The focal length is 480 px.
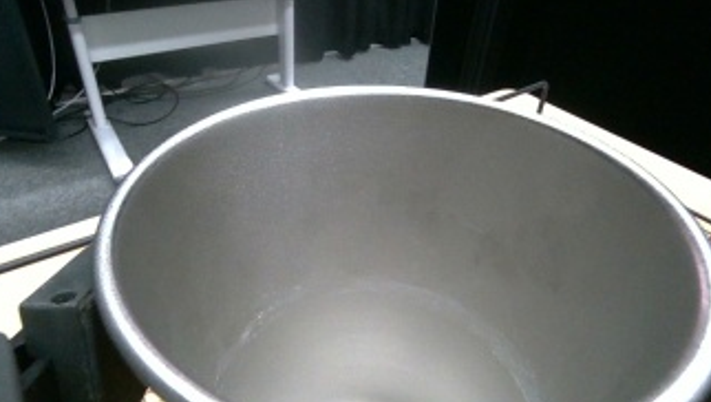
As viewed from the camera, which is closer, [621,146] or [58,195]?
[621,146]

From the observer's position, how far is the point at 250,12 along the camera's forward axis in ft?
5.737

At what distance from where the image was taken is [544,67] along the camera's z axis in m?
1.369

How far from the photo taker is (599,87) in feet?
4.079

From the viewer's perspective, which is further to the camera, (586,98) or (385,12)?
(385,12)

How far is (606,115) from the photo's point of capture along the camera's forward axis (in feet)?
4.094

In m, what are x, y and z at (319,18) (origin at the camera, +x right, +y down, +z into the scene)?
(-0.171, -0.839, 2.205)

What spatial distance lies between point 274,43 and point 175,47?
1.971 ft

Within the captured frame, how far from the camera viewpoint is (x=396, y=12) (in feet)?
7.842

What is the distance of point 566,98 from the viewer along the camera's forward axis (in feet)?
4.377

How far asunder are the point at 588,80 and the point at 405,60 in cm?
120.6

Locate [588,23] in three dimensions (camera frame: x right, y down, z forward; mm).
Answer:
(577, -442, 1221)

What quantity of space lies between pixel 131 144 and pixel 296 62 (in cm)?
92.5

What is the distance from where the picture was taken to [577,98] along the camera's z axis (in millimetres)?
1304

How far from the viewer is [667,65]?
3.571 feet

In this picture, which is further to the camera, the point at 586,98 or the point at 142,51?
the point at 142,51

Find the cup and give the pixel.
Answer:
[414,303]

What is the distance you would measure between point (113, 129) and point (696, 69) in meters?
1.698
